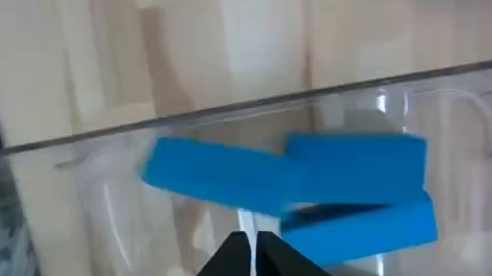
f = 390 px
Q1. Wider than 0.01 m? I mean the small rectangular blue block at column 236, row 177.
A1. yes

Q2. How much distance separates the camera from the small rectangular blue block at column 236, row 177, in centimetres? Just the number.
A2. 18.0

